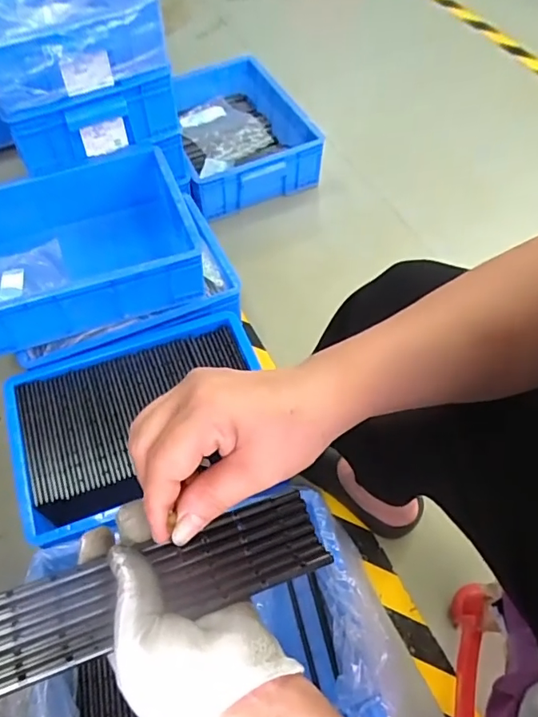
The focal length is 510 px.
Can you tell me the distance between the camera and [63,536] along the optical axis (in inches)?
26.28

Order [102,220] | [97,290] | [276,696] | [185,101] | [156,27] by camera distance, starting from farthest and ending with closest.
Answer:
[185,101], [102,220], [156,27], [97,290], [276,696]

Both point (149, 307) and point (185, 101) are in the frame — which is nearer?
point (149, 307)

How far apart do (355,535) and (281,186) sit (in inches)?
32.79

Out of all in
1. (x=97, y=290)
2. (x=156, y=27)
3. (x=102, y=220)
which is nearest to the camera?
(x=97, y=290)

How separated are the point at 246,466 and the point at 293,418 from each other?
3.5 cm

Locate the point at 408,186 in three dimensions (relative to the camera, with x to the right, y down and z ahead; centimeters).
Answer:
(32.9, -39.6, 134.2)

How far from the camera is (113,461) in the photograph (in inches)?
29.80

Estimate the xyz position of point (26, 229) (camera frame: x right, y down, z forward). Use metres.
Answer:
(-0.475, -0.242, 1.025)

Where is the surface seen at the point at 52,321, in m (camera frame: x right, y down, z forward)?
(-0.366, -0.057, 0.862)

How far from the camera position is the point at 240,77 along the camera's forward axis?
1480mm

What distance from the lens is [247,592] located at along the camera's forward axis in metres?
0.279

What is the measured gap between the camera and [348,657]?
56.8 centimetres

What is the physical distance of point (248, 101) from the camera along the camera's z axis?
59.42 inches

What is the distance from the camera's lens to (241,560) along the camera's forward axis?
29.6cm

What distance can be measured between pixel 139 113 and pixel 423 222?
675 millimetres

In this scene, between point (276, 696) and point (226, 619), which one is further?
point (226, 619)

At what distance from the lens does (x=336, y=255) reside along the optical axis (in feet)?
3.856

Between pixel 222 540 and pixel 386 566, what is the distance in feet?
1.744

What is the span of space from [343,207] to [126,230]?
19.46 inches

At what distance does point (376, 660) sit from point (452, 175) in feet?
3.991

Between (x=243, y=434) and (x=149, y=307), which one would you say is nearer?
(x=243, y=434)

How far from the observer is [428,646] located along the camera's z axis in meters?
0.679
